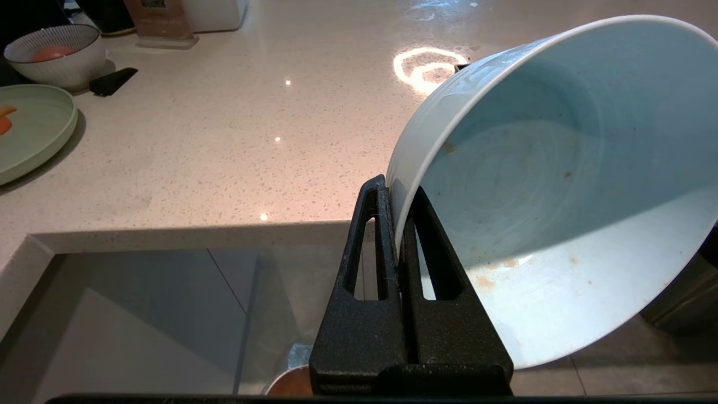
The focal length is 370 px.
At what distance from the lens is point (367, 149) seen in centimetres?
42.8

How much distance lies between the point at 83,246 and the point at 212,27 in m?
0.444

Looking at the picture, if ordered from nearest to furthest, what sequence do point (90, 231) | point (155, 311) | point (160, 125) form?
point (90, 231)
point (160, 125)
point (155, 311)

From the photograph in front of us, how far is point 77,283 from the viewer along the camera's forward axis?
0.429 meters

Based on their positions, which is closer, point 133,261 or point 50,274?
point 50,274

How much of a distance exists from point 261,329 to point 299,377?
0.352 m

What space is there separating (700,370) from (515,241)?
1269 millimetres

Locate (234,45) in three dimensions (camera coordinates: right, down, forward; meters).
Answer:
(-0.213, -0.274, 0.602)

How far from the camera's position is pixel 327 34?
62.9cm

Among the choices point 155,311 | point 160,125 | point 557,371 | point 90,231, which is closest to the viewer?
point 90,231

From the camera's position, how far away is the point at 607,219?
0.209m

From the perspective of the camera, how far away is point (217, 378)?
0.829 m

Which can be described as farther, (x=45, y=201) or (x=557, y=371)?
(x=557, y=371)

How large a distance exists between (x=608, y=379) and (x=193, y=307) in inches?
44.07

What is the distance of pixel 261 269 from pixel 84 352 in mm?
834

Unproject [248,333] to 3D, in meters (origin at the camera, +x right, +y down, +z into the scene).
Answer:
(-0.349, 0.388, 1.121)

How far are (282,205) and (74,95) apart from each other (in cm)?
39.7

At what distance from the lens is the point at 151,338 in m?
0.579

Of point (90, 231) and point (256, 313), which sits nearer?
point (90, 231)

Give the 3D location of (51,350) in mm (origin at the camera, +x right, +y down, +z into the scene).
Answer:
(-339, 156, 391)

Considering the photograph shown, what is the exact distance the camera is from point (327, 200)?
37.7cm

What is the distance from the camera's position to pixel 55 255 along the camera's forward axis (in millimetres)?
397

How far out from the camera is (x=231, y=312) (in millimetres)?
924
